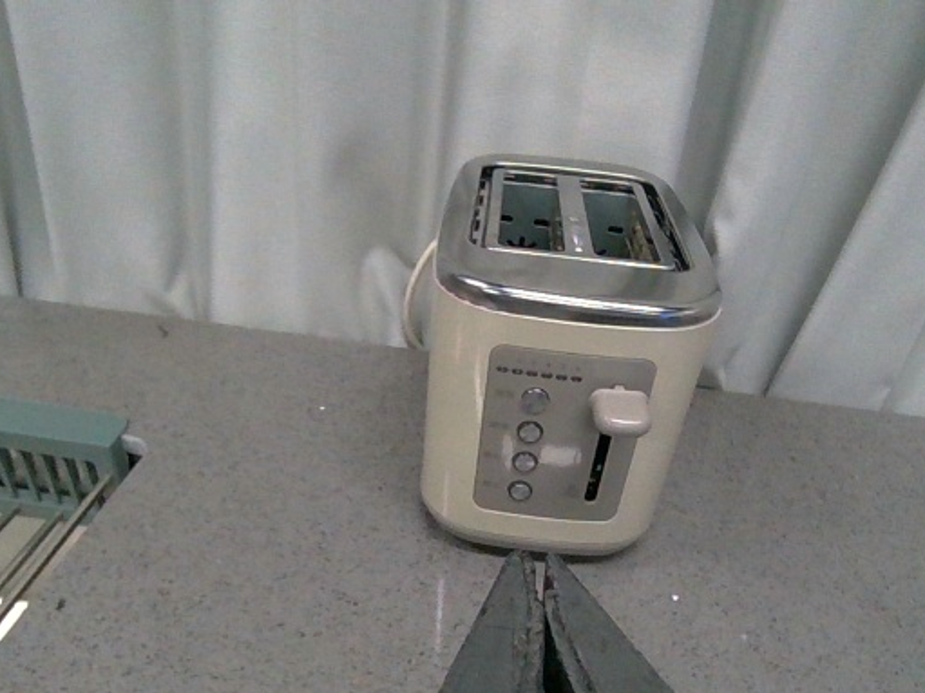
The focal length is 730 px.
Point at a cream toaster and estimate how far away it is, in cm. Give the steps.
Position in the image: (576, 306)
Opposite edges: (429, 343), (700, 370)
Size in pixels = √((700 - 429)² + (370 - 343)²) = 272 px
Actual size ≈ 14.1 cm
Distance = focal length × actual size / size in pixels = 730 × 14.1 / 272 = 37.8 cm
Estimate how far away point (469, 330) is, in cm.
36.1
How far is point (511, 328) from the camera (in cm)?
35.3
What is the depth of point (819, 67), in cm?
46.4
